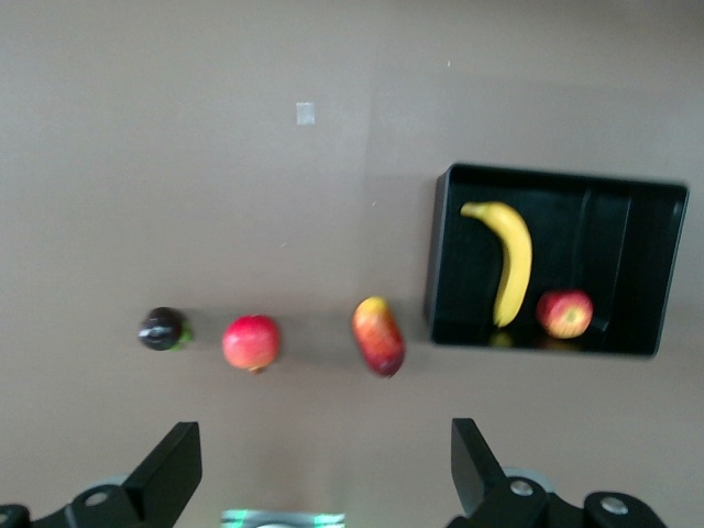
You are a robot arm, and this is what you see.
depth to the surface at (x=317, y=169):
24.3 in
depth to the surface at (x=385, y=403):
26.9 in
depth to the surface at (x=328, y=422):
26.9 in
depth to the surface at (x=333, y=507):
27.9 in
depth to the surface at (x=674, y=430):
28.0 in
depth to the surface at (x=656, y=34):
23.8 in
